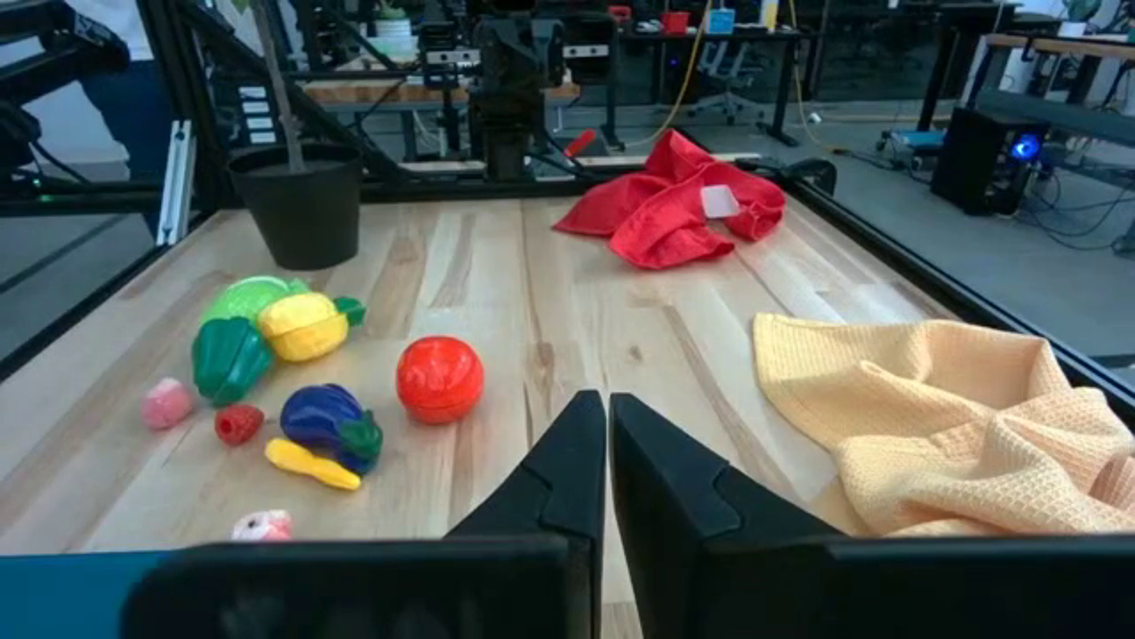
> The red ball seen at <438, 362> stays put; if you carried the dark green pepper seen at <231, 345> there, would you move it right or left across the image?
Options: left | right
right
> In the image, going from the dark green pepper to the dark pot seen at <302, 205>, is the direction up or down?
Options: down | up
up
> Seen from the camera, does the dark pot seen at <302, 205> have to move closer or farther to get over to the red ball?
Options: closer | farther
closer
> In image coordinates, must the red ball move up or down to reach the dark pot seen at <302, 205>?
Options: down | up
up
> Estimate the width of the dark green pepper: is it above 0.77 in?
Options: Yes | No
Yes
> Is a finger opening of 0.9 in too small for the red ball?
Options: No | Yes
Yes
